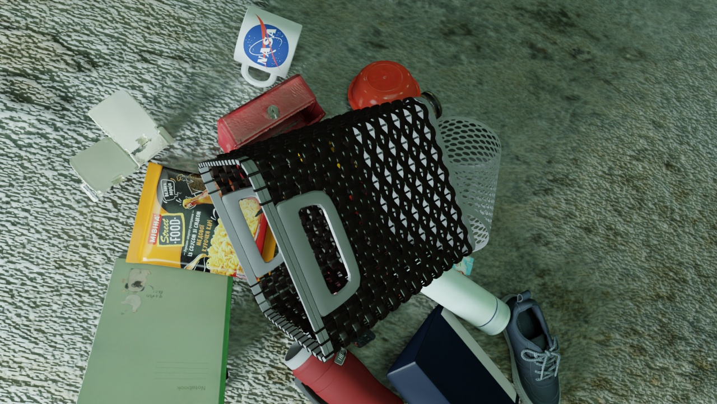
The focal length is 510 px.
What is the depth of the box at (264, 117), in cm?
82.6
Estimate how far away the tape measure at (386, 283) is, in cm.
88.8
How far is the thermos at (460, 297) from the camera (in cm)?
88.6
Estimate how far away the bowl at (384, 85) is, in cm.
89.9
